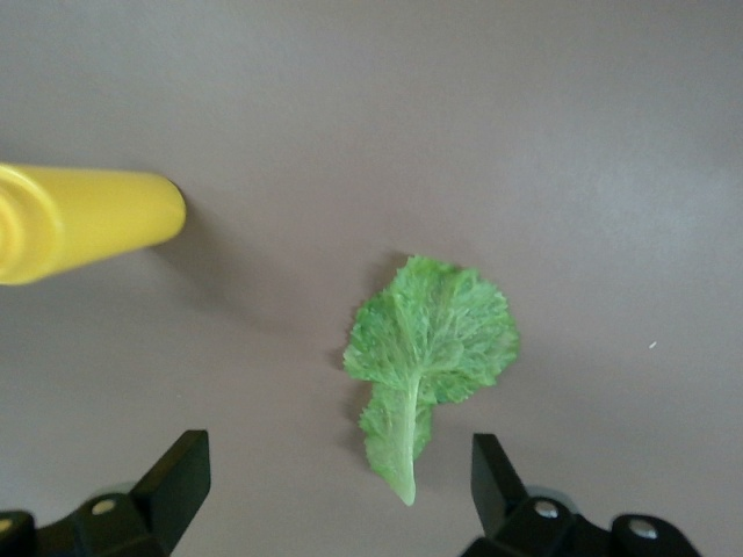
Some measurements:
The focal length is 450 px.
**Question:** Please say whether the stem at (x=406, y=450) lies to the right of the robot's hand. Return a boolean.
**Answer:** true

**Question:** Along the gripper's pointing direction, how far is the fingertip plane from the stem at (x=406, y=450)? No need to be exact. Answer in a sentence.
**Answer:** To be level with the stem at (x=406, y=450), the gripper must still advance 5 inches.

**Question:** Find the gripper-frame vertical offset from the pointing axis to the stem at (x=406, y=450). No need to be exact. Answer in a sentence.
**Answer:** The TCP, moving up or down in gripper coordinates to center on the stem at (x=406, y=450), needs to go 3 inches down.

